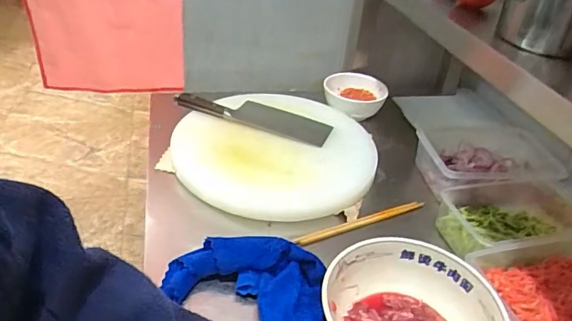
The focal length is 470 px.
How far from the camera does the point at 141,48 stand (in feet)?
3.752

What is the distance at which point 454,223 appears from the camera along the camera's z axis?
0.721 m

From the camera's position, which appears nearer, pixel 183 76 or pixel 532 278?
pixel 532 278

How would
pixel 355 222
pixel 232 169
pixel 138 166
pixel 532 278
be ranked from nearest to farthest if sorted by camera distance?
1. pixel 532 278
2. pixel 355 222
3. pixel 232 169
4. pixel 138 166

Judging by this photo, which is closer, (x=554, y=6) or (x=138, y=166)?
(x=554, y=6)

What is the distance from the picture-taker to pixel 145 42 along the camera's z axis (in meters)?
1.128

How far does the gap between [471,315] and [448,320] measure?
0.028 meters

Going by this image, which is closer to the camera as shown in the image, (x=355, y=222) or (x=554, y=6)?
(x=554, y=6)

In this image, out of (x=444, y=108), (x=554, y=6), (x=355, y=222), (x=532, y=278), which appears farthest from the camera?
(x=444, y=108)

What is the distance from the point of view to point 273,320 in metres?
0.566

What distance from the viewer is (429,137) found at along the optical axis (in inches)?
35.33

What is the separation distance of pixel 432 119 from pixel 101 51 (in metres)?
0.801

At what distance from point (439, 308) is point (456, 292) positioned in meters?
0.029

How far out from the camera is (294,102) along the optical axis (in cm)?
99.1

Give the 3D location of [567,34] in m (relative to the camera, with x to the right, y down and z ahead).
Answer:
(0.341, -0.153, 0.570)

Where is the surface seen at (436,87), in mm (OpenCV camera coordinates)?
(380, -184, 1191)

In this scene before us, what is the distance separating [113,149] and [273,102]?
1.595m

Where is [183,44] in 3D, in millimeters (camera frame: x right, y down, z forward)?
(-242, -274, 1109)

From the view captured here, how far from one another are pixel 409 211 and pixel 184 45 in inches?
25.74

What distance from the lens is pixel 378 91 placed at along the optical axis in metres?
1.033

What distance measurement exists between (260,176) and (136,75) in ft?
1.775

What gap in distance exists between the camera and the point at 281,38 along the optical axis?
1073 mm

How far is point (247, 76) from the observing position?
113.5cm
